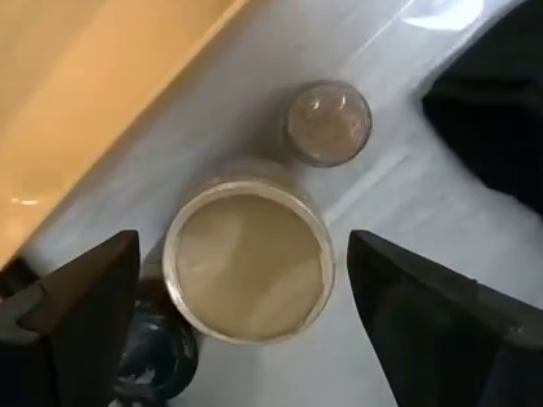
- the smaller brownish-topped jar at (326, 123) left or right of hand: Right
- the wide tan-topped jar at (249, 264) fingertip range: 3.8 cm
- required vertical TCP shift to the smaller brownish-topped jar at (326, 123), wrist frame: Up by 1.7 cm
